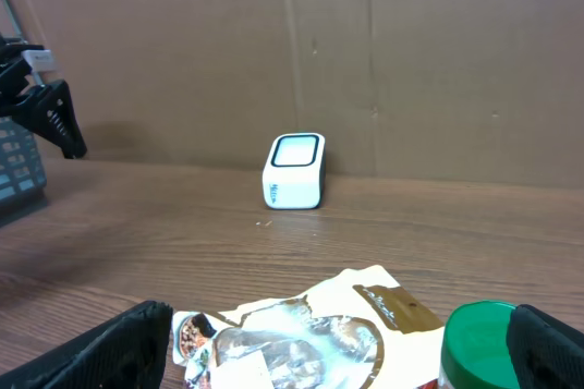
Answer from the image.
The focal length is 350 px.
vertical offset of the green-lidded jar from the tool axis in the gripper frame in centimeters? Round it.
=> down: 10
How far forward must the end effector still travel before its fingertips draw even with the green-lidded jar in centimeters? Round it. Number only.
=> 7
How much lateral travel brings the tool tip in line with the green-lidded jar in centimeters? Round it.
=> right: 8
